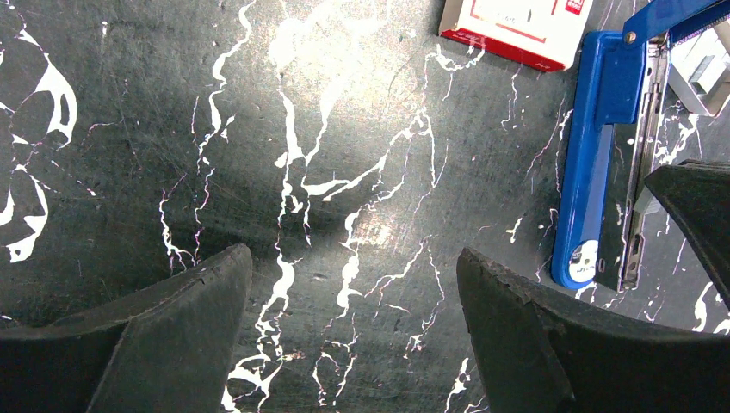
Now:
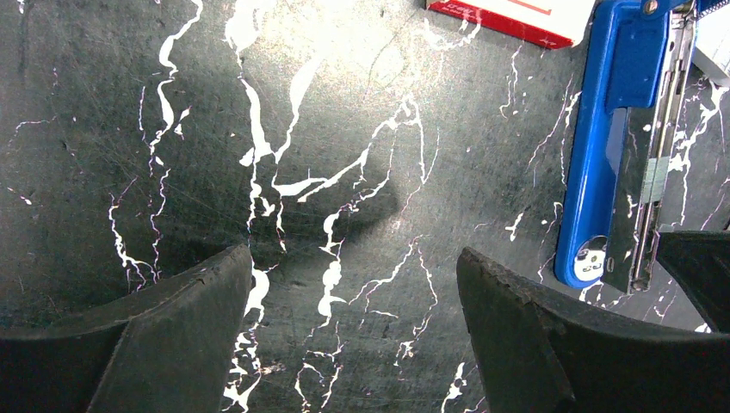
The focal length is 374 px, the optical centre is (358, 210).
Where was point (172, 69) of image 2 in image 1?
[222, 81]
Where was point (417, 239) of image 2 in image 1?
[427, 238]
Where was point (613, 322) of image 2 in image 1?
on the gripper
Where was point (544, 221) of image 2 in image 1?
[541, 226]
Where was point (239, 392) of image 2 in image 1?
[262, 378]
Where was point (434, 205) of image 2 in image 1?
[442, 207]
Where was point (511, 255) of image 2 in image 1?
[511, 256]
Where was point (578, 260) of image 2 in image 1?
[572, 262]
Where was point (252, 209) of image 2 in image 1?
[283, 206]
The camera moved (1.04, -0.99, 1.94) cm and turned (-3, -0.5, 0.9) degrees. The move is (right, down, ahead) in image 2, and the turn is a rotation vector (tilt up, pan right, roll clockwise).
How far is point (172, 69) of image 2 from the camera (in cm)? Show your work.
Match in image 1: (222, 81)
Lens distortion: small
With the camera's turn undone = (222, 81) rotated by (3, 0.5, -0.9) degrees = (221, 61)
Shift in x = 221 - 172 = 49 px
Pixels from centre = 221 - 358 = -137 px
Depth = (focal length * move right - pixels from centre * move ahead) / shift = (374 * 1.04 - (-137) * 1.94) / 49 = (388.96 - (-265.78)) / 49 = 654.74 / 49 = 13.4 cm
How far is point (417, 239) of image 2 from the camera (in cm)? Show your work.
Match in image 1: (427, 238)
Lens distortion: small
With the camera's turn undone = (427, 238) rotated by (3, 0.5, -0.9) degrees = (430, 217)
Shift in y = 217 - 239 = -22 px
Pixels from centre = 217 - 210 = 7 px
Depth = (focal length * move down - pixels from centre * move ahead) / shift = (374 * (-0.99) - 7 * 1.94) / (-22) = (-370.26 - 13.58) / (-22) = -383.84 / (-22) = 17.4 cm
